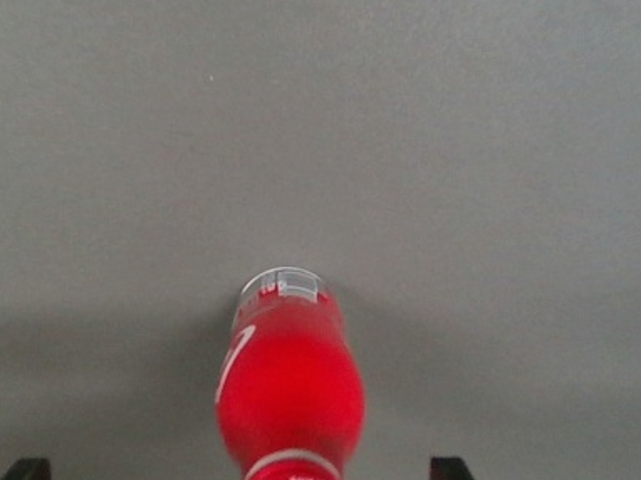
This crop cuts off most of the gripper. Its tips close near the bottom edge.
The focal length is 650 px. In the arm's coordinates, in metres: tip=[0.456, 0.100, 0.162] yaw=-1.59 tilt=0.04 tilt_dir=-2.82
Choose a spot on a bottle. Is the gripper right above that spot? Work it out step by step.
Bottle: at (291, 390)
Going straight down, the gripper lands at: (241, 400)
Offset right in the image ≈ 0.015 m
Offset up in the image ≈ 0.003 m
Image right, in the arm's axes = (cos(yaw), sin(yaw)) = (cos(-1.59), sin(-1.59)) = (-0.019, -1.000)
Image up, in the arm's axes = (-sin(yaw), cos(yaw)) = (1.000, -0.019)
Move = offset right * image right + offset up * image up = 0.015 * (-0.019, -1.000) + 0.003 * (1.000, -0.019) = (0.003, -0.015) m
Goal = tip + move = (0.456, 0.100) + (0.003, -0.015) = (0.459, 0.085) m
Length of the move = sqrt(0.003^2 + (-0.015)^2) = 0.015 m
Lined up (within 0.02 m)? 0.015 < 0.02, so yes
